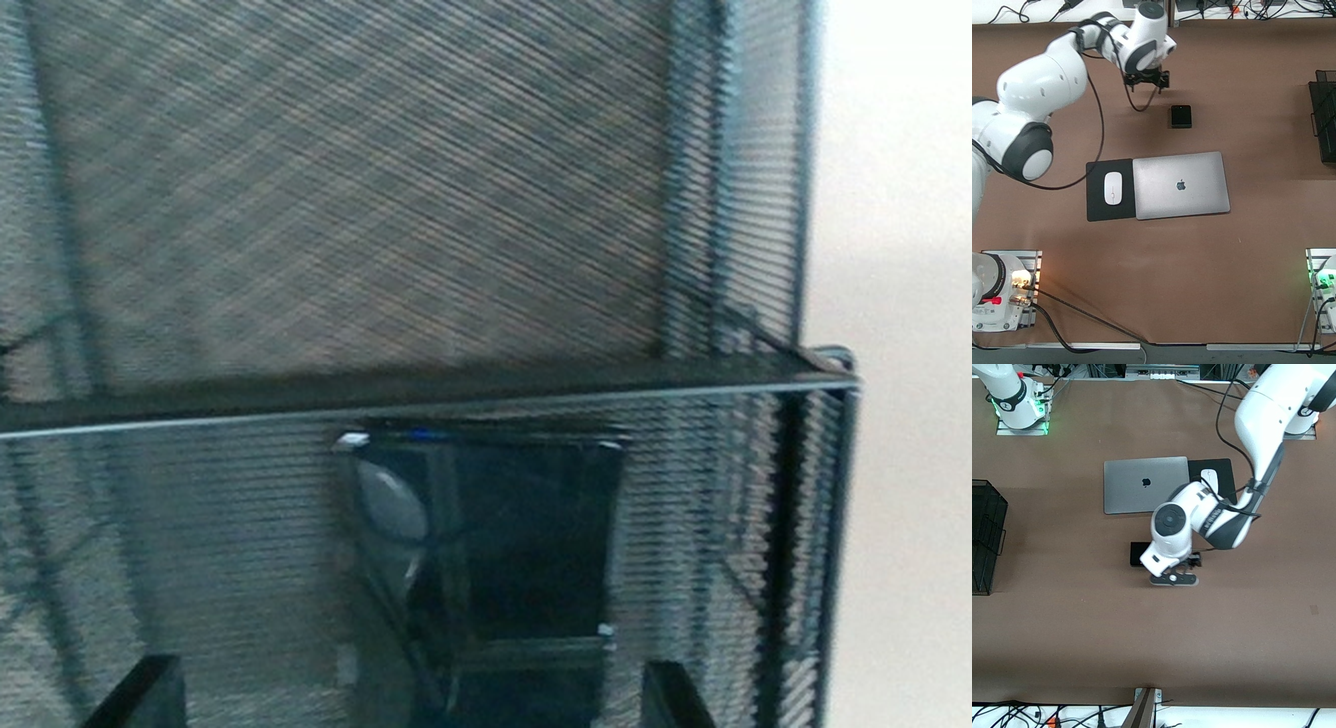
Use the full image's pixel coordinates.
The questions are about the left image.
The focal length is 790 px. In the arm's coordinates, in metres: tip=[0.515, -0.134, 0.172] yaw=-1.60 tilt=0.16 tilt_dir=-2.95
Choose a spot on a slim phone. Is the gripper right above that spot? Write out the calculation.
Slim phone: pixel (486, 598)
Going straight down, the gripper lands at: (423, 584)
Offset right in the image ≈ 0.017 m
Offset up in the image ≈ -0.005 m
Image right, in the arm's axes = (cos(yaw), sin(yaw)) = (cos(-1.60), sin(-1.60)) = (-0.029, -1.000)
Image up, in the arm's axes = (-sin(yaw), cos(yaw)) = (1.000, -0.029)
Move = offset right · image right + offset up · image up = 0.017 · (-0.029, -1.000) + (-0.005) · (1.000, -0.029) = (-0.005, -0.017) m
New position = tip + move = (0.515, -0.134) + (-0.005, -0.017) = (0.510, -0.151) m
Length of the move = √((-0.005)² + (-0.017)²) = 0.018 m
Lined up (within 0.02 m)? 0.018 < 0.02, so yes
